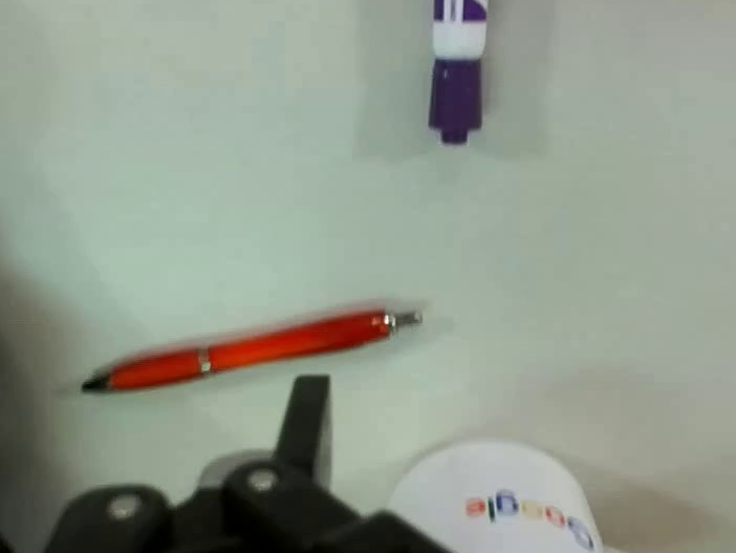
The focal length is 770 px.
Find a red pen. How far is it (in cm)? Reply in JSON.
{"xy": [346, 332], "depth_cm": 29.0}
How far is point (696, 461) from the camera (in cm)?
32.2
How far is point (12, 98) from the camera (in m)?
0.267
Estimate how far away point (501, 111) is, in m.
0.265
